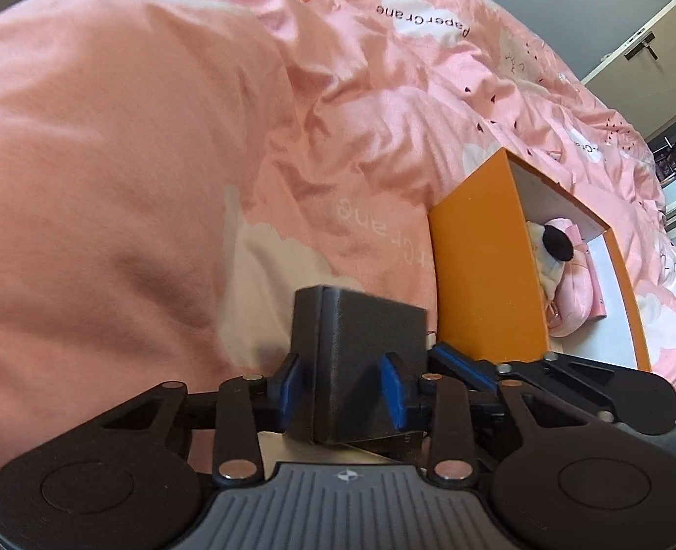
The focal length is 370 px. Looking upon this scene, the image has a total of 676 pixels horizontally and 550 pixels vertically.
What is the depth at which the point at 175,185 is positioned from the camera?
0.141m

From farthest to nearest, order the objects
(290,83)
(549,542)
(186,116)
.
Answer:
(290,83)
(186,116)
(549,542)

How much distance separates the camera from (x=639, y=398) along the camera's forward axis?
0.128 metres

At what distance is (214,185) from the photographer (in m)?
0.176

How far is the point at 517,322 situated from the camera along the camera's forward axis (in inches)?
8.94

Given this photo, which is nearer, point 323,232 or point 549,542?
point 549,542

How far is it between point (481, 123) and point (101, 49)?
1.435ft

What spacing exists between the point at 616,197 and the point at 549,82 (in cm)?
50.7

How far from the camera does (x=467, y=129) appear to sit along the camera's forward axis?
15.72 inches

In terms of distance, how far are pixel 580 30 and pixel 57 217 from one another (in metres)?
2.298

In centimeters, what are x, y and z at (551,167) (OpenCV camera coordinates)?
(34.6, -17.6, 50.7)

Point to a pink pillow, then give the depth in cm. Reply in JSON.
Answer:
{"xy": [89, 167], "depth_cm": 10.1}

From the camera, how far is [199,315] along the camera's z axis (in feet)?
0.536

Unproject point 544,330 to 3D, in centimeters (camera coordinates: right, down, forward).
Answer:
(12.9, 3.5, 20.4)

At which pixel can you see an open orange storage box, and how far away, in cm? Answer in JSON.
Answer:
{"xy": [483, 266], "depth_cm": 27.5}

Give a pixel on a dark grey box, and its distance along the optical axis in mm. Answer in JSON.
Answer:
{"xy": [357, 354], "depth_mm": 152}

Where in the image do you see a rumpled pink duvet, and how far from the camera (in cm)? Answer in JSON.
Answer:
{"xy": [370, 118], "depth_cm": 33.0}

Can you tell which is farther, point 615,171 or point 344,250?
point 615,171

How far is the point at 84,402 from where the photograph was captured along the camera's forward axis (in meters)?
0.088

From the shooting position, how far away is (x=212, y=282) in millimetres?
172

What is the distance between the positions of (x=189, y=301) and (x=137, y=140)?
0.238ft
